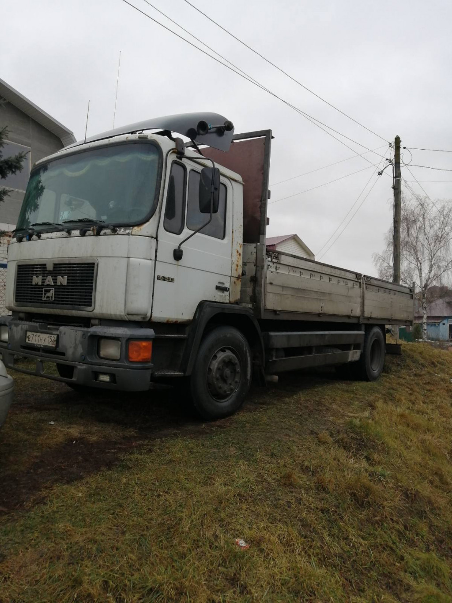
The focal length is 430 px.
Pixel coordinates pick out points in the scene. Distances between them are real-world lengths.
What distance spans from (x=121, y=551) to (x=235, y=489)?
0.89 m

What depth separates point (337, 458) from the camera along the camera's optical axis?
3525 mm

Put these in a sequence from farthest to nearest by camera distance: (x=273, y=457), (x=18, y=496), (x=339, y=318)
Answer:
(x=339, y=318)
(x=273, y=457)
(x=18, y=496)

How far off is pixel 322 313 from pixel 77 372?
375 cm

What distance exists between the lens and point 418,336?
95.4ft

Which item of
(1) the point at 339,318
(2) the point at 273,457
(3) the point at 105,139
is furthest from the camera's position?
(1) the point at 339,318

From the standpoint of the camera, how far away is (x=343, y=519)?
275 centimetres

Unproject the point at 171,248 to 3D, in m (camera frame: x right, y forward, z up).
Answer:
(-0.49, 3.79, 0.47)

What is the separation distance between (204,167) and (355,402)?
3741 millimetres

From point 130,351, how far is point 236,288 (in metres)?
1.68

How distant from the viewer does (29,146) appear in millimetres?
13414

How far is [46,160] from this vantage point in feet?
15.0

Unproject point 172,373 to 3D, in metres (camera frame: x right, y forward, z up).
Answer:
(-0.46, 3.67, -0.62)

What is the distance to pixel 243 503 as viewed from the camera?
2625 mm

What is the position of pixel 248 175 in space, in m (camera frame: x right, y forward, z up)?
(0.27, 5.17, 1.54)

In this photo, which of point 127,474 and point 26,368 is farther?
point 26,368

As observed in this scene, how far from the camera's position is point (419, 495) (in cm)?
338

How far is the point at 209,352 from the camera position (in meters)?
4.08

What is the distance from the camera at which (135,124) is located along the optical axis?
4.23 metres

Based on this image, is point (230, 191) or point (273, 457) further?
point (230, 191)

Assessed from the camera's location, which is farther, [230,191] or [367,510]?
[230,191]

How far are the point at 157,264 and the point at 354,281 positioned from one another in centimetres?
441

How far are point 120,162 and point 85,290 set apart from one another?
1.23 m
